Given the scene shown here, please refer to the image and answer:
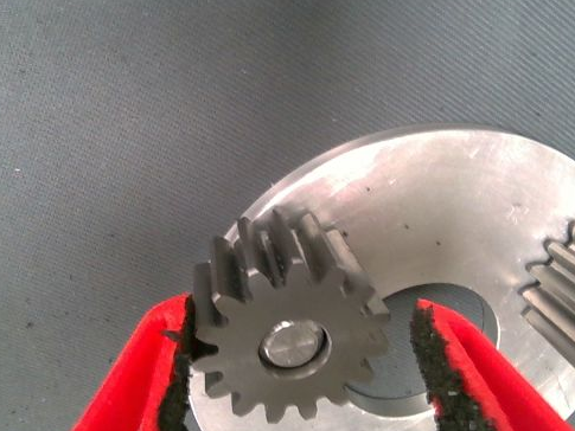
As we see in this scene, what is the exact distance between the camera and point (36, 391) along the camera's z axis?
0.450ft

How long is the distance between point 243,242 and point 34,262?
63 millimetres

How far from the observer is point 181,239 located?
12.6cm

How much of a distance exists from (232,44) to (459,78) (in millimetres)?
61

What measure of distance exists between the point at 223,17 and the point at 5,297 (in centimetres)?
9.5

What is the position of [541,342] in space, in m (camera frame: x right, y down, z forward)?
(0.085, 0.043, 0.160)

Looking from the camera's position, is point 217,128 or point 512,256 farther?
point 512,256

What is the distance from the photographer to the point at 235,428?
0.151 meters

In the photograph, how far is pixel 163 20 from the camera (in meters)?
0.104

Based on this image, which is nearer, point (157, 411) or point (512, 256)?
point (157, 411)

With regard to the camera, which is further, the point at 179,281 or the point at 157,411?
the point at 179,281

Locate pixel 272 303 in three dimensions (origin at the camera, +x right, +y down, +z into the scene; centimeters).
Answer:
(-0.3, 1.7, 8.8)

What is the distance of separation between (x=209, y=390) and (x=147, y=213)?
0.162 feet

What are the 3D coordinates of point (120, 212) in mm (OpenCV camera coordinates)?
(-44, -1, 120)

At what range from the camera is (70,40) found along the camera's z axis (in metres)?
0.101

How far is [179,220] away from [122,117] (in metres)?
0.031

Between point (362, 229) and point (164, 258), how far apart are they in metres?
0.055

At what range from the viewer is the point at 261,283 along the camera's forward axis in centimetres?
8.6

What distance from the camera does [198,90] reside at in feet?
0.366

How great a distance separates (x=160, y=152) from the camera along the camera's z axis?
11.6cm

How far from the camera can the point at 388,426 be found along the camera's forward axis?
0.538ft

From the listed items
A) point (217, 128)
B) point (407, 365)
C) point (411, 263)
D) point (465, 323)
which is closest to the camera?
point (465, 323)

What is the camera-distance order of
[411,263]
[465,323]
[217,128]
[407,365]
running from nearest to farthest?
[465,323]
[217,128]
[411,263]
[407,365]
